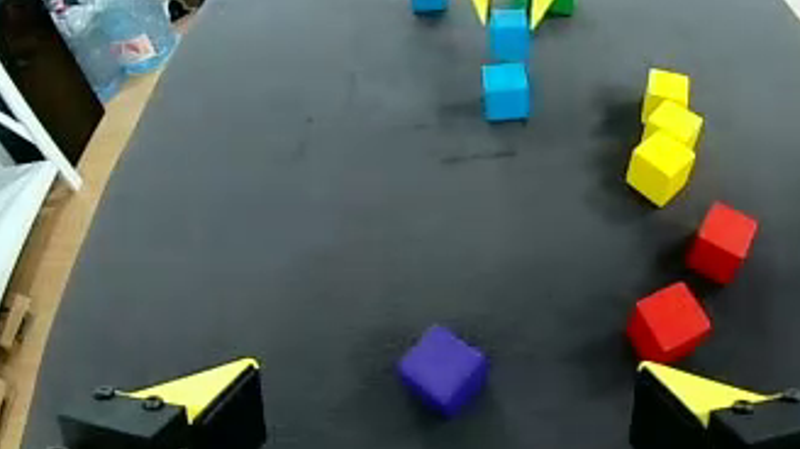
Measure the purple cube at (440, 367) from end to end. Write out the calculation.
Physical size ≈ 3.6 cm
Edge pixels: (413, 347), (474, 392)
Size in the image = √((474 − 413)² + (392 − 347)²) = 76 px
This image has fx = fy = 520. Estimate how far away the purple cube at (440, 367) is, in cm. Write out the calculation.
Depth = focal length × physical size / size in the image = 520 × 3.6 / 76 = 24.6 cm
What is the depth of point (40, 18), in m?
1.324
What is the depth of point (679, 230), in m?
0.296
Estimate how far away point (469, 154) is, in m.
0.355
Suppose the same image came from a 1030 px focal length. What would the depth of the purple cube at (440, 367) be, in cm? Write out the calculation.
Depth = focal length × physical size / size in the image = 1030 × 3.6 / 76 = 48.8 cm
